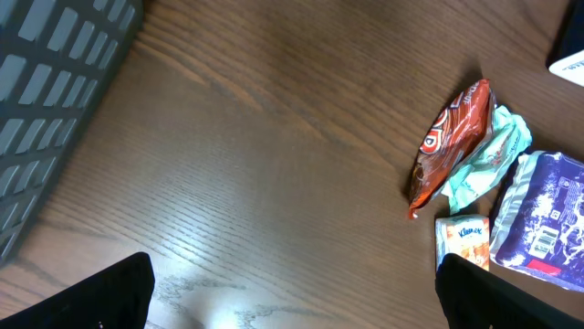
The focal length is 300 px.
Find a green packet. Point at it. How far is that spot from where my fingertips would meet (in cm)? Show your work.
Where the fingertips would meet: pixel (291, 270), depth ~ 9.5 cm
Green packet: pixel (475, 176), depth ~ 30.2 cm
Ahead = object depth - fingertip depth = 30.2 - 9.5 = 20.7 cm
Right of the fingertips ~ 18.7 cm
Down from the fingertips ~ -2.2 cm
Distance = sqrt(ahead**2 + right**2 + down**2) = sqrt(20.7**2 + 18.7**2 + (-2.2)**2) = 28.0 cm
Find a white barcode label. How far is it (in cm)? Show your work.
Position in the image: (546, 238)
Edge pixels: (536, 257), (551, 229)
Size in pixels = sqrt((551 - 536)**2 + (257 - 229)**2) = 32 px
Physical size ~ 3.3 cm
Depth = focal length * physical size / size in pixels = 300 * 3.3 / 32 = 30.9 cm
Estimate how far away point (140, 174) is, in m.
0.30
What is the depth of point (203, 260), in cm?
31.8
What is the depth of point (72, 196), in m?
0.30
